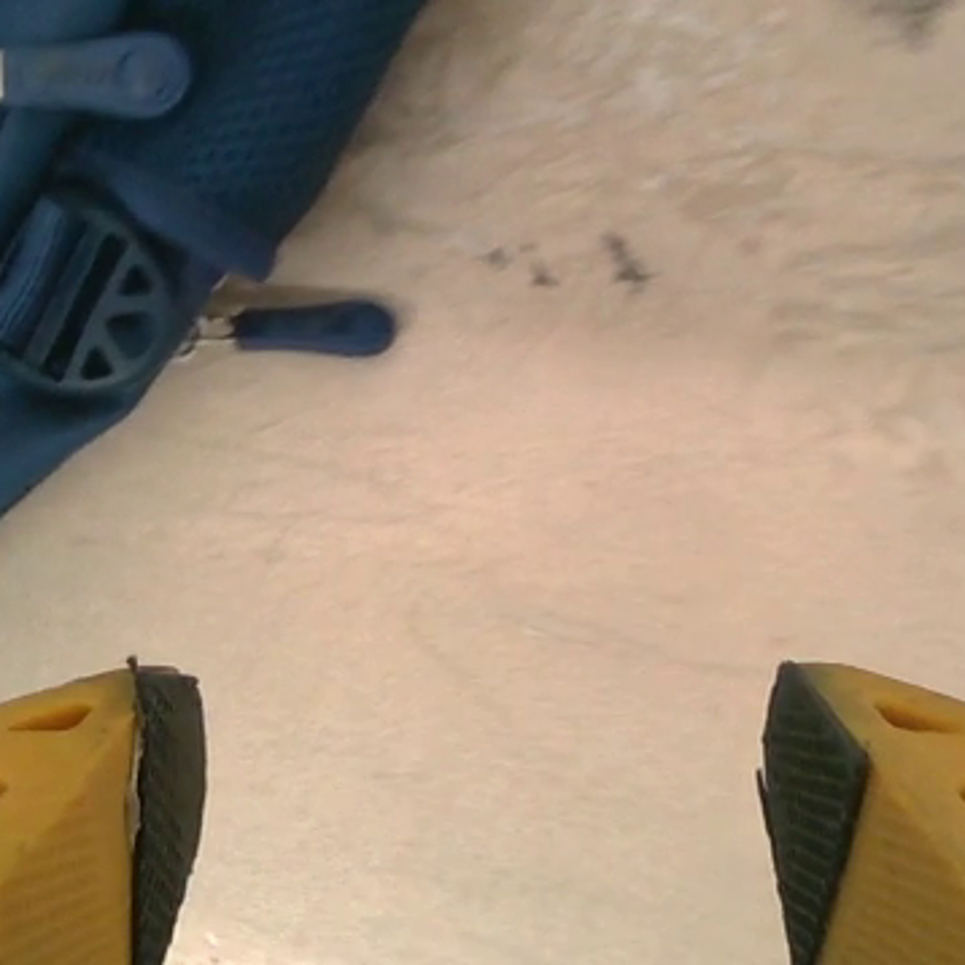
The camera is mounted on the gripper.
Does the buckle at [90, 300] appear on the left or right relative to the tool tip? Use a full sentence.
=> In this image, the buckle at [90, 300] sits on the gripper's left.
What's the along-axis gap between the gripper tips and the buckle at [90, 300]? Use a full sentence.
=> In the gripper's forward direction, the gap from the tips to the buckle at [90, 300] measures 8.8cm.
